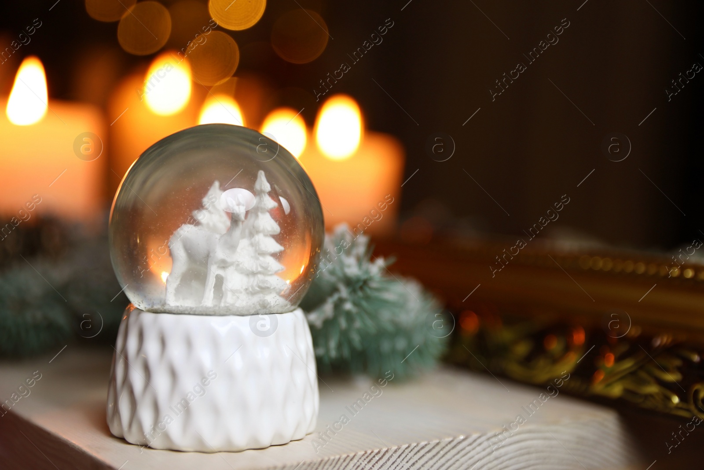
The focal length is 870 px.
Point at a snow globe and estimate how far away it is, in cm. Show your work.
Location: (214, 293)
Edges: (208, 451), (220, 124)
Apparent size = √((220 − 208)² + (451 − 124)²) = 327 px
Physical size ≈ 8.9 cm
Depth = focal length × physical size / apparent size = 870 × 8.9 / 327 = 23.7 cm
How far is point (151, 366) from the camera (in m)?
0.235
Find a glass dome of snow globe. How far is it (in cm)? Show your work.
Location: (214, 225)
Edges: (109, 230), (322, 223)
Apparent size = √((322 − 109)² + (230 − 223)²) = 213 px
Physical size ≈ 5.9 cm
Depth = focal length × physical size / apparent size = 870 × 5.9 / 213 = 24.1 cm
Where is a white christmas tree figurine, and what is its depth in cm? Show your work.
Location: (261, 254)
Edges: (260, 170), (261, 312)
Apparent size = √((261 − 260)² + (312 − 170)²) = 142 px
Physical size ≈ 3.9 cm
Depth = focal length × physical size / apparent size = 870 × 3.9 / 142 = 23.9 cm
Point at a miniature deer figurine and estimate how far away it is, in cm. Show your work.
Location: (196, 240)
Edges: (166, 302), (221, 191)
Apparent size = √((221 − 166)² + (302 − 191)²) = 124 px
Physical size ≈ 3.4 cm
Depth = focal length × physical size / apparent size = 870 × 3.4 / 124 = 23.9 cm
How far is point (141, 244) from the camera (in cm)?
24.1
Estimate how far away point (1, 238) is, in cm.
33.8
